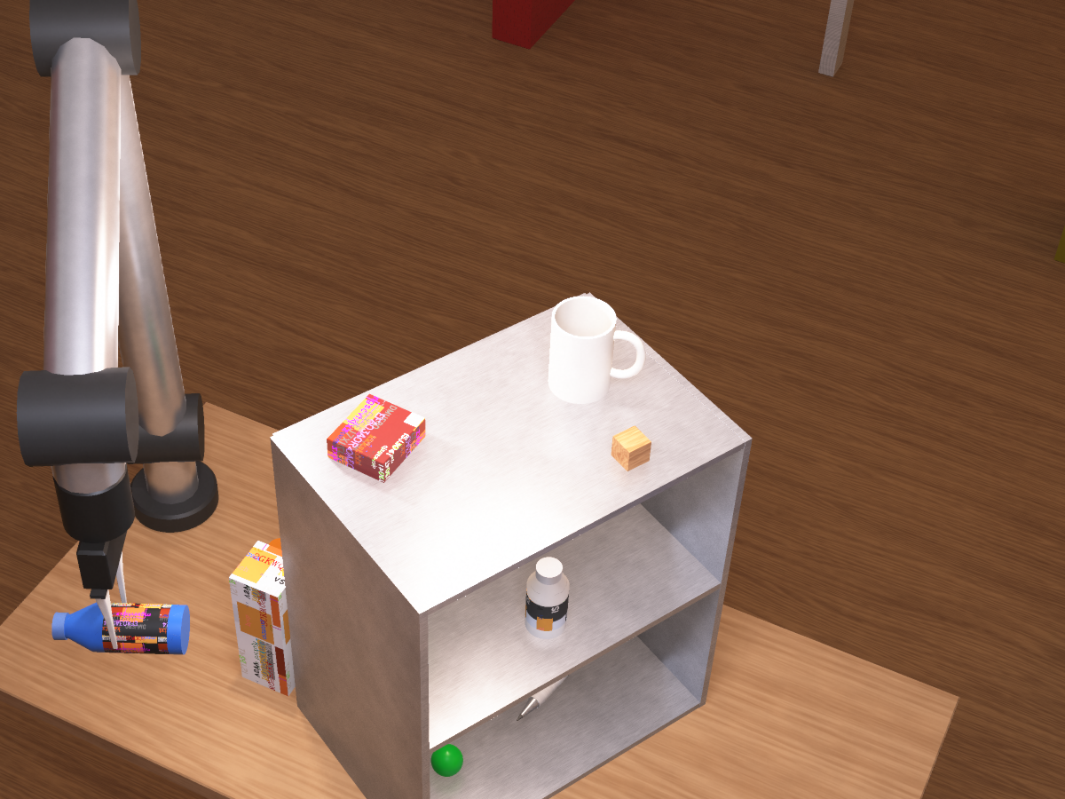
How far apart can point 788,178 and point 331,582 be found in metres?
2.56

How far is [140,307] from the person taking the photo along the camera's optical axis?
2.11m

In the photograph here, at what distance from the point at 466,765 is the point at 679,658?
0.31 m

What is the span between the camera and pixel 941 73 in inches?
179.10

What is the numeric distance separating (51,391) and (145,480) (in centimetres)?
81.4

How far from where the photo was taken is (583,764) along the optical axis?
2.14m

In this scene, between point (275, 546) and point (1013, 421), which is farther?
point (1013, 421)

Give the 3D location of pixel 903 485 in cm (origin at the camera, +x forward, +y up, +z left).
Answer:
(345.9, -17.3, -74.7)

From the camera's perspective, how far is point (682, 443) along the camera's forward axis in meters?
1.88

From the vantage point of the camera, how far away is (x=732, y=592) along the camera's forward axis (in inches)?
127.62

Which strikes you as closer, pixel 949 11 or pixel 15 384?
pixel 15 384

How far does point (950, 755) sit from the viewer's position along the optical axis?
299.4 cm

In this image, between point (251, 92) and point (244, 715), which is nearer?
point (244, 715)

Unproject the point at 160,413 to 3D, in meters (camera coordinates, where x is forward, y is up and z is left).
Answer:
(2.266, -0.018, 0.491)

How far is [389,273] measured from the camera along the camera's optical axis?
12.719ft

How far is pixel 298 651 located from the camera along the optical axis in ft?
6.89

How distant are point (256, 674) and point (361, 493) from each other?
0.51 m

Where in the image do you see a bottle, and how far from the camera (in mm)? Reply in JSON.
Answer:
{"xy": [129, 628], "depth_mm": 1857}
